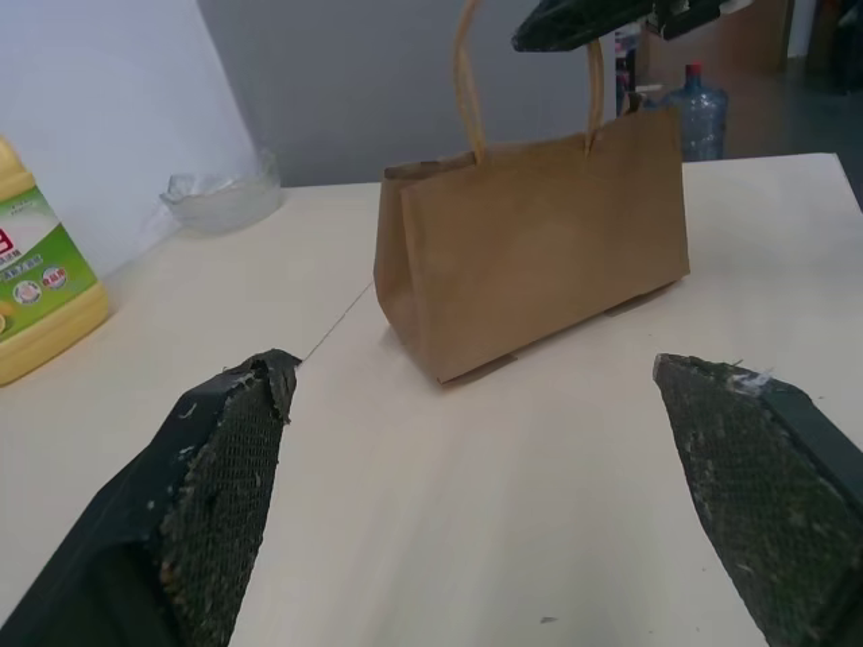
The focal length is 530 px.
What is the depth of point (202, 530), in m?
0.07
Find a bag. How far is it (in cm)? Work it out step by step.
Location: (510, 243)
Edges: (379, 225), (637, 112)
Size in the image = sqrt((637 - 379)^2 + (225 - 112)^2) = 282 px
Real size ≈ 17.0 cm
Distance from the camera = focal length * real size / size in the image = 530 * 17.0 / 282 = 32.0 cm
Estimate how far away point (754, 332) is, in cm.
32.2
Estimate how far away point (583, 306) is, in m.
0.35
